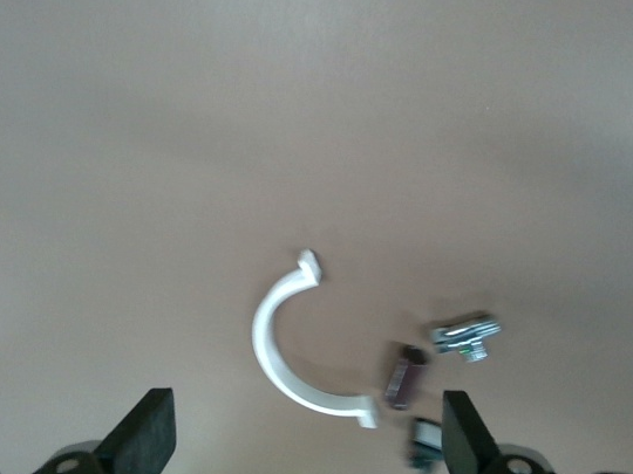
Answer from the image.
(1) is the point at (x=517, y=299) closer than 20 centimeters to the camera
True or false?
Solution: False
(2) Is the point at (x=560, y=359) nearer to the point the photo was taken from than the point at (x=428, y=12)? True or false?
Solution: False
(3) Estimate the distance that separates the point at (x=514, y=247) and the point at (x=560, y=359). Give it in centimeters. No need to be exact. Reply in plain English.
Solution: As the crow flies, the point at (x=514, y=247) to the point at (x=560, y=359) is 12 centimeters.
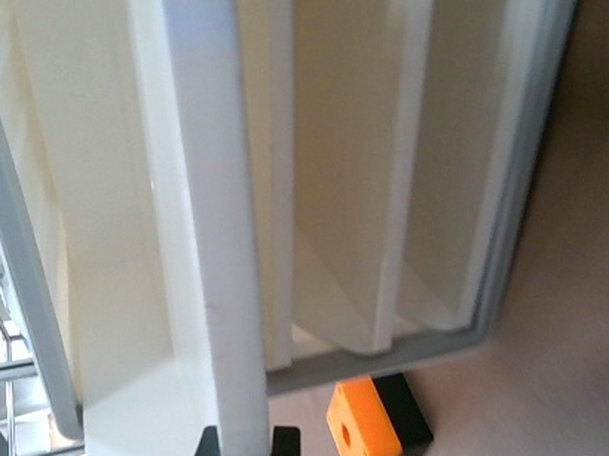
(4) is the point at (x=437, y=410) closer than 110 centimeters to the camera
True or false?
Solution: True
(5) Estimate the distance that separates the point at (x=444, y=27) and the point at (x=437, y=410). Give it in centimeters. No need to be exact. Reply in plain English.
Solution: As the crow flies, the point at (x=444, y=27) to the point at (x=437, y=410) is 32 centimeters.
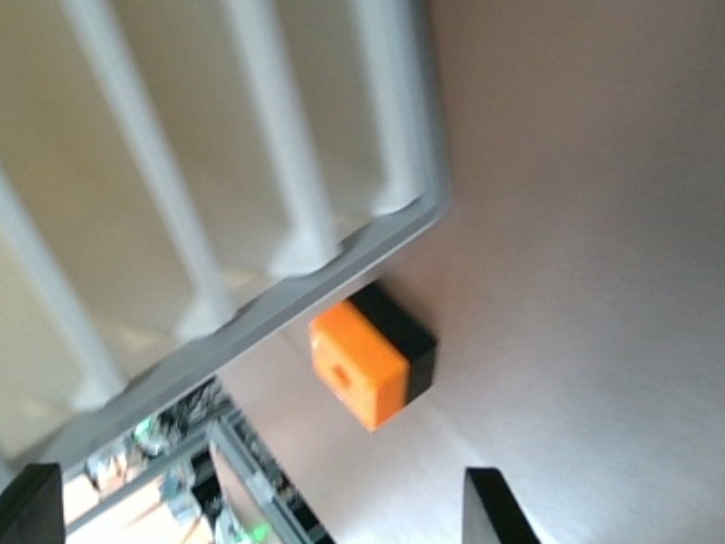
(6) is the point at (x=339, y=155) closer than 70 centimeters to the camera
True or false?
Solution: True
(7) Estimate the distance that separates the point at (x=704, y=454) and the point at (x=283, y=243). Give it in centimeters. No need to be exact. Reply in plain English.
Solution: As the crow flies, the point at (x=704, y=454) to the point at (x=283, y=243) is 24 centimeters.
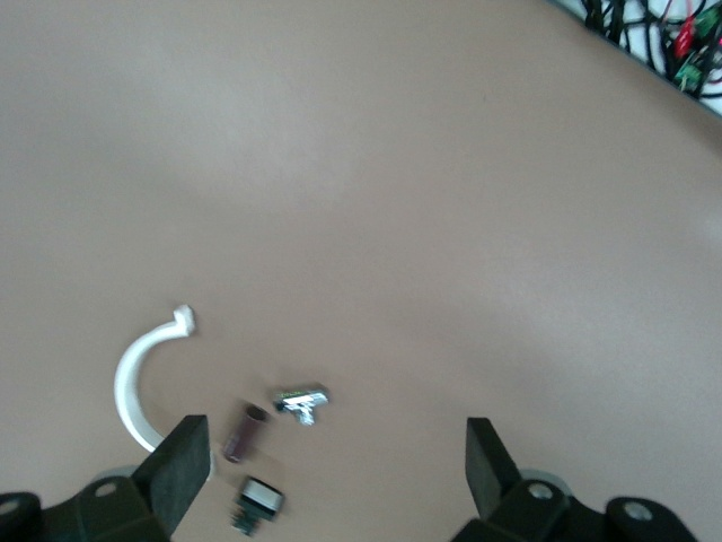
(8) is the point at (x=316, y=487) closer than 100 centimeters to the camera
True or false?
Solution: True
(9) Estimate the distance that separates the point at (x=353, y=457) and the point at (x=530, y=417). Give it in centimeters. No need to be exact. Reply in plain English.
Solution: As the crow flies, the point at (x=353, y=457) to the point at (x=530, y=417) is 21 centimeters.
